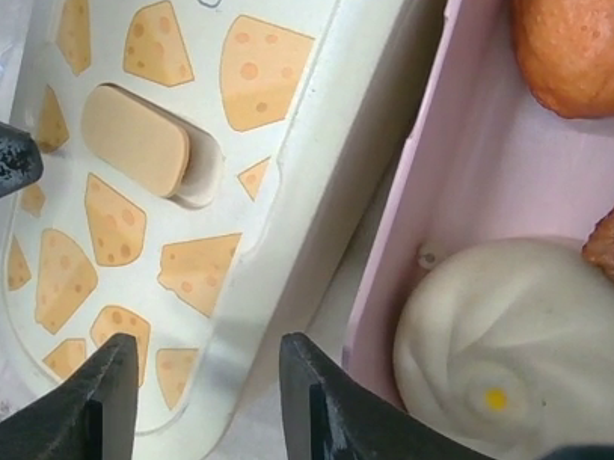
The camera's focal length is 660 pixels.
Tell me how far into the scene point <518, 284> sits, measured from the camera.

Around 0.140 m

Tell me the distance from the viewpoint to point <489, 420>.

Around 0.138 m

depth of point <299, 154>

Around 0.139 m

Is point <205, 430> further away from the camera than point <607, 260>? (Y/N)

Y

camera to point <421, 205> distance pls

Around 0.155 m

What's the distance to point <217, 285> from the camera position?

Around 0.152 m

